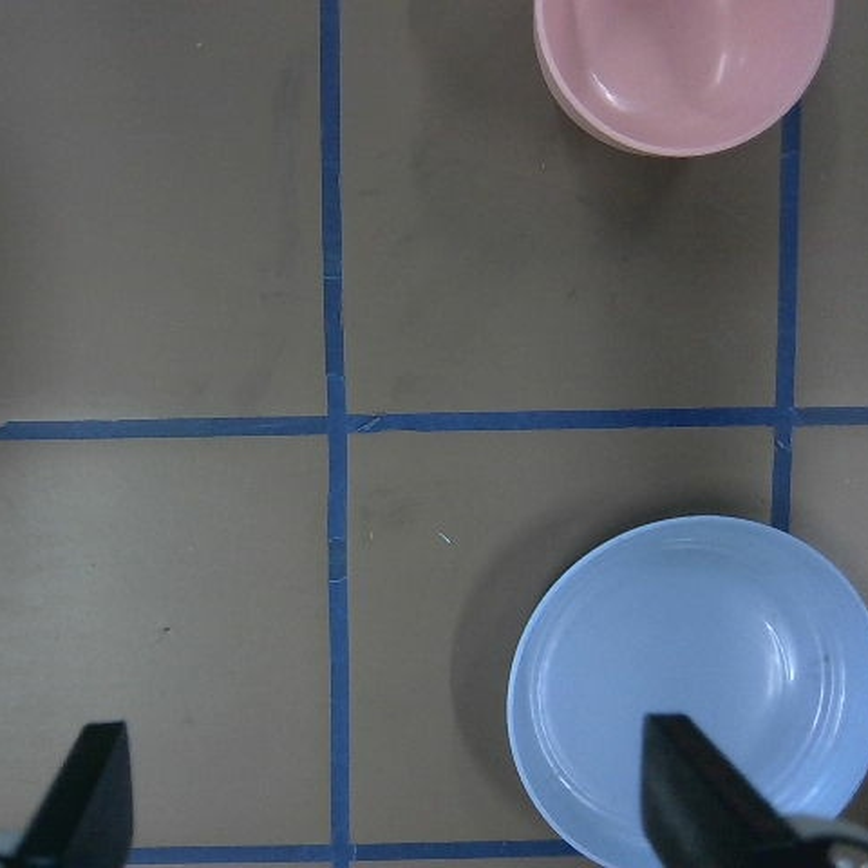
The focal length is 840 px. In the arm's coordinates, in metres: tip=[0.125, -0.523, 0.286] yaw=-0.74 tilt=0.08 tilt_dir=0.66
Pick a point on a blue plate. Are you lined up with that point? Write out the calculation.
Blue plate: pixel (715, 619)
Going straight down, the gripper lands at: (339, 529)
Offset right in the picture ≈ 0.203 m
Offset up in the picture ≈ -0.053 m
Picture right, in the arm's axes = (cos(yaw), sin(yaw)) = (cos(-0.74), sin(-0.74)) = (0.738, -0.674)
Picture up, in the arm's axes = (-sin(yaw), cos(yaw)) = (0.674, 0.738)
Move = offset right × picture right + offset up × picture up = 0.203 × (0.738, -0.674) + (-0.053) × (0.674, 0.738) = (0.114, -0.176) m
Goal = tip + move = (0.125, -0.523) + (0.114, -0.176) = (0.239, -0.699) m
Distance to move = √(0.114² + (-0.176)²) = 0.210 m
Lined up (within 0.02 m)? 0.210 ≥ 0.02, so no
